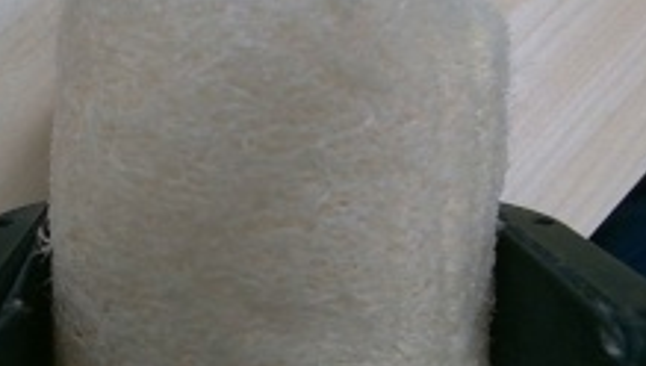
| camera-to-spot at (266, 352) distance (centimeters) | 7.3 |
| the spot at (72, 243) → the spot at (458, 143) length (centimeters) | 4.8 |
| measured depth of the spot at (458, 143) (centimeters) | 7.9 |
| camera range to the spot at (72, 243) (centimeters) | 7.4 |
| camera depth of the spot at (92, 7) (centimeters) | 7.2 |
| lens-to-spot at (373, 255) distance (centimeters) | 7.5 |
